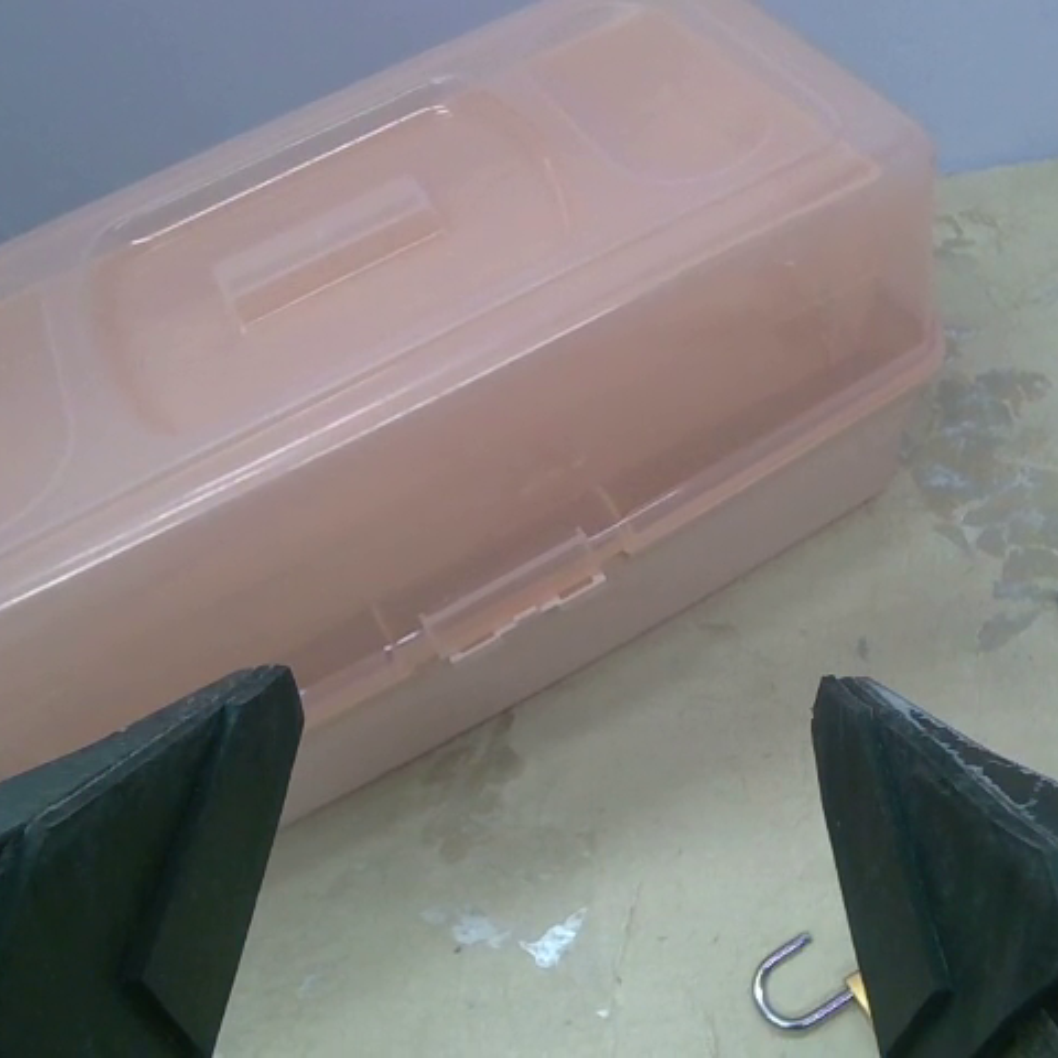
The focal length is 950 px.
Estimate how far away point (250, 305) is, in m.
0.327
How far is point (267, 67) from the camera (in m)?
0.555
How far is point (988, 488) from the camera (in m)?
0.483
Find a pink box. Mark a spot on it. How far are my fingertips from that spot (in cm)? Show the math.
Where the fingertips would meet: at (551, 693), depth ≈ 14.8 cm
Pink box: at (316, 419), depth ≈ 29.3 cm
Forward = object depth − fingertip depth = 29.3 − 14.8 = 14.5 cm
Right of the fingertips ≈ -8.1 cm
Down from the fingertips ≈ -6.0 cm
Distance = √(forward² + right² + down²) = √(14.5² + (-8.1)² + (-6.0)²) = 17.7 cm
